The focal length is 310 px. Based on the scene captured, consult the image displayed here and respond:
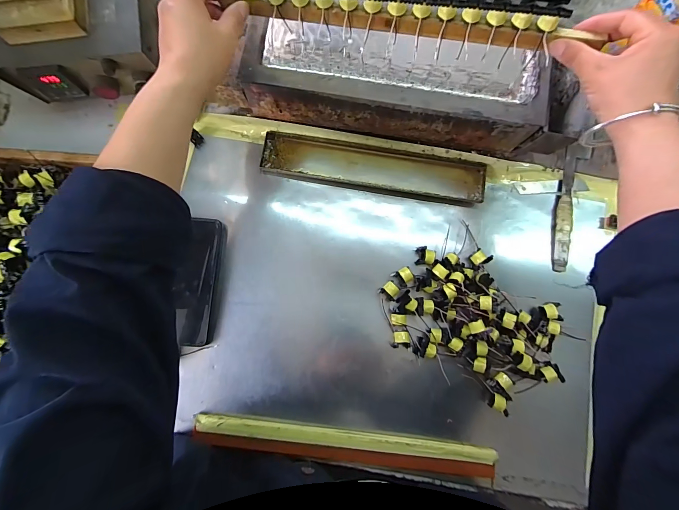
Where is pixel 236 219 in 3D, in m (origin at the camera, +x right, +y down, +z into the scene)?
(-0.139, -0.048, 0.422)

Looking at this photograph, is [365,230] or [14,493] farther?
[365,230]

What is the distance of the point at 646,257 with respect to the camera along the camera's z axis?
235mm

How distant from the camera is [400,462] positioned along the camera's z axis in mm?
380

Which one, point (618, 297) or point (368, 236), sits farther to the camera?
point (368, 236)

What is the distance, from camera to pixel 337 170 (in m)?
0.430

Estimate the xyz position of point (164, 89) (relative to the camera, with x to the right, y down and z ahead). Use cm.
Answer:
(-13.8, -13.0, 24.6)

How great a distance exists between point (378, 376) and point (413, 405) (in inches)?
2.19

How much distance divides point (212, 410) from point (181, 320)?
0.119m

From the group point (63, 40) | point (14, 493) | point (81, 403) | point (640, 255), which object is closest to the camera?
point (14, 493)

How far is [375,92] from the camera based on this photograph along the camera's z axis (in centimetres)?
34.2

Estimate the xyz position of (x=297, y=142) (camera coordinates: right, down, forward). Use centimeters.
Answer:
(-5.8, -15.6, 43.4)

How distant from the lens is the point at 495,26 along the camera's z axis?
0.950 ft

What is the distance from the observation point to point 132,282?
0.206 meters

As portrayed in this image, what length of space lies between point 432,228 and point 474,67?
190 mm

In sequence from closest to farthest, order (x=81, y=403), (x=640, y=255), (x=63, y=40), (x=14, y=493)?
(x=14, y=493), (x=81, y=403), (x=640, y=255), (x=63, y=40)

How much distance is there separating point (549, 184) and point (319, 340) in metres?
0.379

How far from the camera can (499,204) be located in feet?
1.407

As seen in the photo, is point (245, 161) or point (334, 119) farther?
point (245, 161)

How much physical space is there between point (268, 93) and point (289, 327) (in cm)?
28.5

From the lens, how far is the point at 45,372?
175mm

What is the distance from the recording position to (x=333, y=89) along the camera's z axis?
0.344m

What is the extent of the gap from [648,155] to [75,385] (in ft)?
1.404
